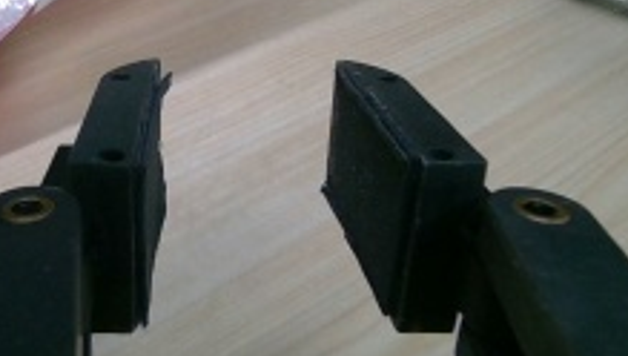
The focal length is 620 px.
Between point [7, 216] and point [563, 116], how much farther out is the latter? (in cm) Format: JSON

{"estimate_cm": 16.6}

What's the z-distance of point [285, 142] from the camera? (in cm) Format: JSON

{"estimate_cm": 19.2}

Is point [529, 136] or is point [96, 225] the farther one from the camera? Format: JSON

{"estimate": "point [529, 136]"}

